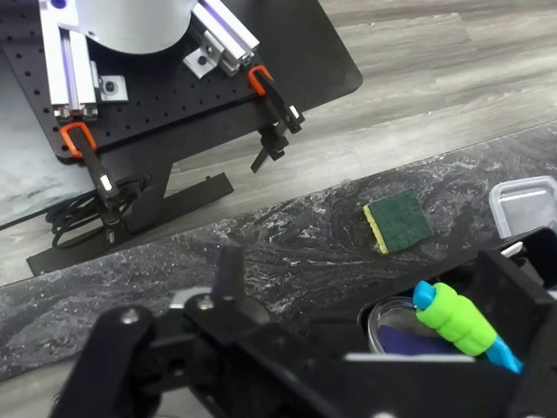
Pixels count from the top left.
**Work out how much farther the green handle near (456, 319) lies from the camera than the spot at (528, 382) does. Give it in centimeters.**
25.2 cm

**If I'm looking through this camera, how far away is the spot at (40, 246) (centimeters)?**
118.2 cm

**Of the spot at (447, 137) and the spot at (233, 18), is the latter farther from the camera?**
no

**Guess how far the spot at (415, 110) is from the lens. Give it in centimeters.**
184.9 cm

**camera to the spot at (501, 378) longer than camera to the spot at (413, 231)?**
no

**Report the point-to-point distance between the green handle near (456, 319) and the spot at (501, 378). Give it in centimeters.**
26.0 cm

